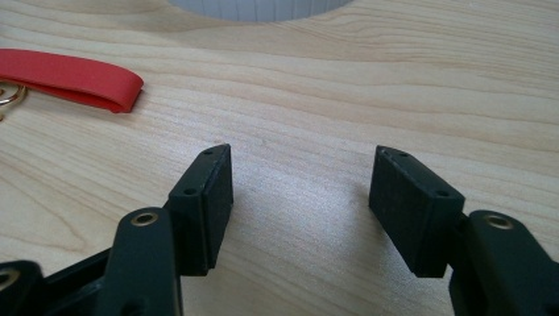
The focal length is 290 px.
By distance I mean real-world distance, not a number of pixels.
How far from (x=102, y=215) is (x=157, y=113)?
0.158 ft

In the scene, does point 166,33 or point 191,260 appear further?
point 166,33

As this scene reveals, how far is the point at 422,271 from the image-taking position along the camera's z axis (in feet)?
0.233

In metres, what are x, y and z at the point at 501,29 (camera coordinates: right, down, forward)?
(0.125, -0.072, 0.159)

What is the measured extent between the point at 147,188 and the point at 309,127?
0.071 meters

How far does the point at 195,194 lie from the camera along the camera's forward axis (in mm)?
65

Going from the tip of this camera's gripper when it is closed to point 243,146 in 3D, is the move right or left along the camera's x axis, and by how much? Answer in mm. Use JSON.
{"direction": "left", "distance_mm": 24}

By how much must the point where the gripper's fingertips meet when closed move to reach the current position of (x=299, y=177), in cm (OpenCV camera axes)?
(-0.1, 0.1, 0.1)

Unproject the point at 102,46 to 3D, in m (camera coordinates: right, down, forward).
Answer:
(-0.093, -0.059, 0.150)

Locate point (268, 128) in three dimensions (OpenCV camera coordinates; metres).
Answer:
(-0.005, -0.013, 0.125)

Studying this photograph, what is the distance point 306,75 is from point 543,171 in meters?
0.107

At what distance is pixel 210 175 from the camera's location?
2.91 inches

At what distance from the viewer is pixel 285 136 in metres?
0.123

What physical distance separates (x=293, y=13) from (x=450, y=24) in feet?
0.293

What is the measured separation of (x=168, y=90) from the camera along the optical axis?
0.135 meters

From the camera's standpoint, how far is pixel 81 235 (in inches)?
4.01

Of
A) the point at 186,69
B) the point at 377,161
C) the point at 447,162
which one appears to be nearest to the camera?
the point at 377,161

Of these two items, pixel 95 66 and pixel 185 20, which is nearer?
pixel 95 66

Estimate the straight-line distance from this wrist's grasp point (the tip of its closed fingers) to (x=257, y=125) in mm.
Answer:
30

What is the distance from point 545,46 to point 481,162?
9.1 centimetres

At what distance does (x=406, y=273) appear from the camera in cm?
9.6

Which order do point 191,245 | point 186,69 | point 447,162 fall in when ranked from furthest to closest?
point 186,69
point 447,162
point 191,245

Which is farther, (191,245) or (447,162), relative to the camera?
(447,162)

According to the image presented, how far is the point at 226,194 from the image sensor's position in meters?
0.087

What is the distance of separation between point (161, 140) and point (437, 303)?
0.119m

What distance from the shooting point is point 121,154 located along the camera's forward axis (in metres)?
0.118

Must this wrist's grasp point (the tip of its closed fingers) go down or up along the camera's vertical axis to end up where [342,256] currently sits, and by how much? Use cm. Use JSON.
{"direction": "down", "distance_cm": 2.7}
